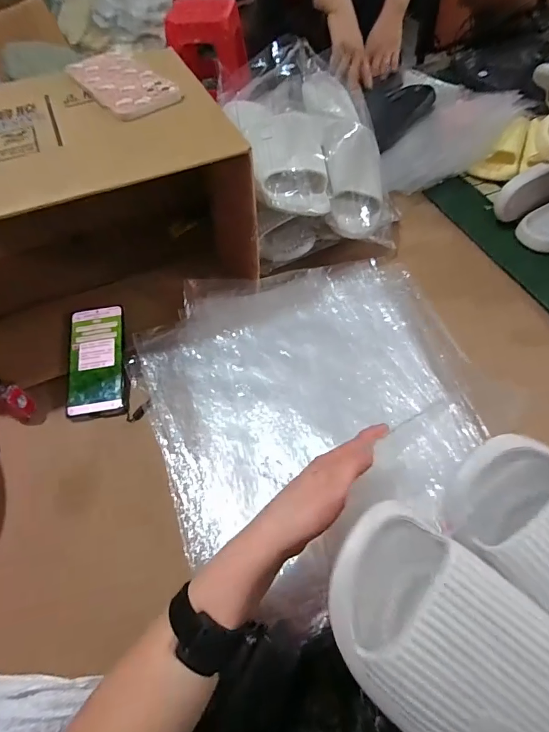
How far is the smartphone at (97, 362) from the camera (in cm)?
55.9
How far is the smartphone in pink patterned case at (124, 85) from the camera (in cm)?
49.9
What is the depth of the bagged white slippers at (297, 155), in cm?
65.1
